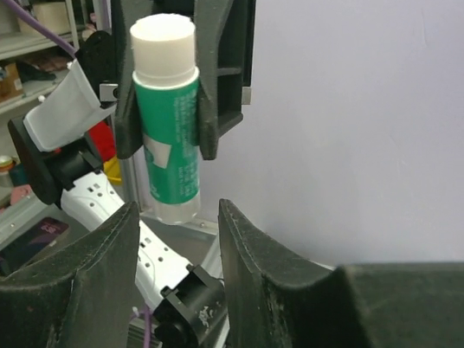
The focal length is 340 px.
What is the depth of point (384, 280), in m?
0.03
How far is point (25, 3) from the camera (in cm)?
216.2
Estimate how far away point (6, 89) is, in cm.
207.2
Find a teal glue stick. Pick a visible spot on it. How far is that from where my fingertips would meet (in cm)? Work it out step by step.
Where the fingertips would meet: pixel (178, 208), depth: about 14.9 cm
Teal glue stick: pixel (164, 37), depth: about 8.5 cm
Forward = object depth - fingertip depth = 8.5 - 14.9 = -6.4 cm
Right of the fingertips: about -0.1 cm
Down from the fingertips: about -5.1 cm
Distance = sqrt(forward^2 + right^2 + down^2) = sqrt((-6.4)^2 + (-0.1)^2 + (-5.1)^2) = 8.2 cm
